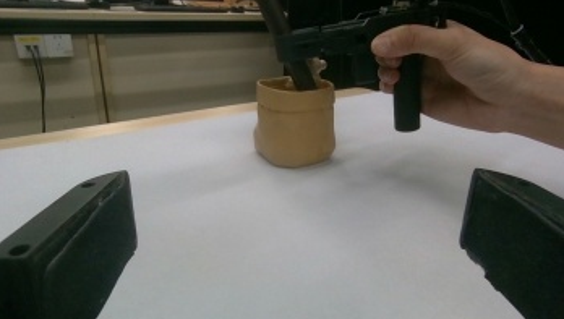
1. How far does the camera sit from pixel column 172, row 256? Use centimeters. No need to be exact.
around 22 centimetres
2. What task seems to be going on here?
Someone seems to be using a black hand-held device to put something into or take something out of a tan container.
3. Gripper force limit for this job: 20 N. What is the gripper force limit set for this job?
20 N
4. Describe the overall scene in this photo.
A tan, soft-looking container stands on a pale table, with dark objects at its opening. A hand on the right grips a black device with a vertical handle, and two dark gripper jaws frame the view at the bottom corners. Behind the table are a beige panel with wall sockets and a cable.
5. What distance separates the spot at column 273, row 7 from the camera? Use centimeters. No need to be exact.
around 31 centimetres
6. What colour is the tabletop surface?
White or light grey
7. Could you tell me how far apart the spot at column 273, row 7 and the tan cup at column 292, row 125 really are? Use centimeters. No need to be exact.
around 11 centimetres
